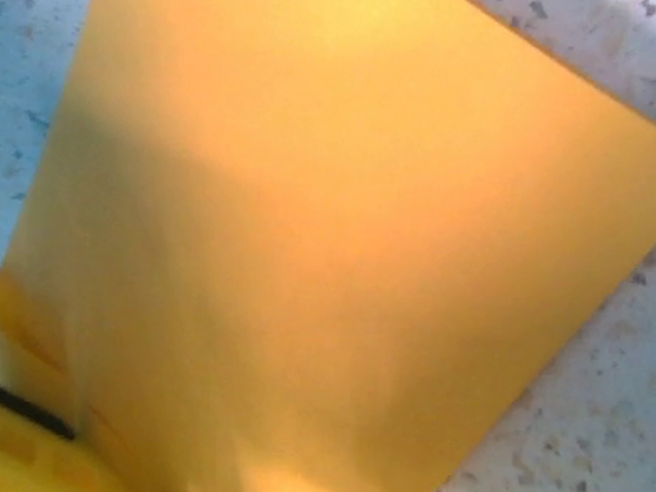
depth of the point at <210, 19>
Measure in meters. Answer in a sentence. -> The range from the camera to the point at <210, 19> is 0.108 meters.
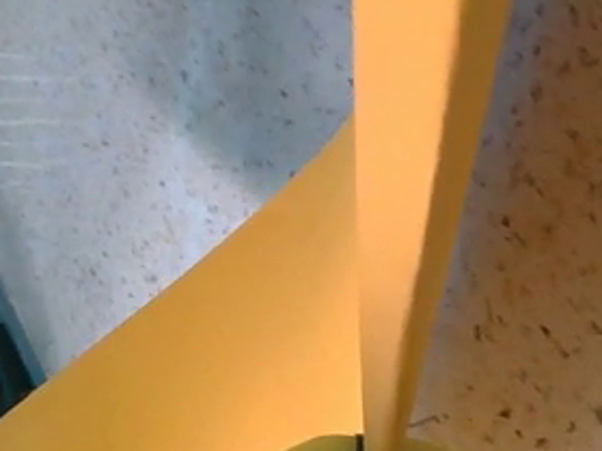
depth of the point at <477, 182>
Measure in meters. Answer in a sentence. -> The range from the camera to the point at <477, 182> is 0.157 meters.
